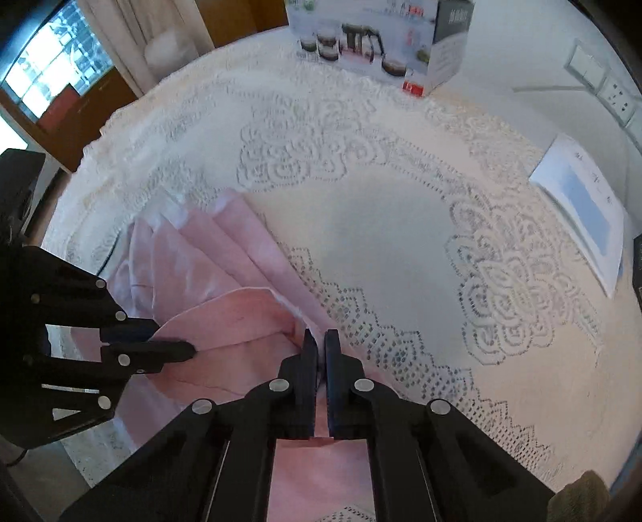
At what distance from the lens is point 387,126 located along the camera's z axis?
216 mm

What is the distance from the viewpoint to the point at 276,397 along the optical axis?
0.242 feet

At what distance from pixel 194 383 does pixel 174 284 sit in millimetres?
71

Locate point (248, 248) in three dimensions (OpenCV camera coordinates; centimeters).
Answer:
(-5.2, -1.6, 17.7)

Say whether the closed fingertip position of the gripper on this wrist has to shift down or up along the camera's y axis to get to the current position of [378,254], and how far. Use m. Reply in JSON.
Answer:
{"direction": "up", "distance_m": 0.048}

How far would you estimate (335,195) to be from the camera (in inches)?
7.71

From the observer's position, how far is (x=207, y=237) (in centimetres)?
17.8

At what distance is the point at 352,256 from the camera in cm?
17.9

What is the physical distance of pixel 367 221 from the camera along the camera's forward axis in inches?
7.33

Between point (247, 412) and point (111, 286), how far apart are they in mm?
213

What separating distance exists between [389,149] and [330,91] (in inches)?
4.94

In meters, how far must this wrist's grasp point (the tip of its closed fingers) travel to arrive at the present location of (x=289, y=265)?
0.060

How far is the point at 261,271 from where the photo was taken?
0.556 feet

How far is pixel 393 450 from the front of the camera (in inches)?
1.99

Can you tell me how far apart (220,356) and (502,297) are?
0.210m

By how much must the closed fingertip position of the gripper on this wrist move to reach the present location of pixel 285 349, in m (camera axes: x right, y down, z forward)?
(-0.021, 0.012, 0.015)

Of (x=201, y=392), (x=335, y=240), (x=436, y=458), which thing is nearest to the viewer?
(x=436, y=458)

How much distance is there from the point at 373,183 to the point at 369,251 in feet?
0.203

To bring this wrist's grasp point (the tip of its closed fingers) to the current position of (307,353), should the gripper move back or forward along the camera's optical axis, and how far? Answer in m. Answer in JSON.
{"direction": "back", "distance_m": 0.026}

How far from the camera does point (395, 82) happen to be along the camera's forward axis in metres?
0.232

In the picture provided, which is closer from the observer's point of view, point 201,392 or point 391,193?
point 201,392

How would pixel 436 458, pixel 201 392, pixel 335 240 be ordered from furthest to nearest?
pixel 335 240 > pixel 201 392 > pixel 436 458

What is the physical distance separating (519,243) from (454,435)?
19.3 cm

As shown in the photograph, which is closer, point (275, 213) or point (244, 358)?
point (244, 358)

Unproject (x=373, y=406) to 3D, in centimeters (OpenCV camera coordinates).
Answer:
(1.7, 4.3, 6.9)

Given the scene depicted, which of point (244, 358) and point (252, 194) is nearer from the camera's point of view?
point (244, 358)

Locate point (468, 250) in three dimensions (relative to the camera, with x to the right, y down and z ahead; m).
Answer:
(0.119, -0.016, 0.171)
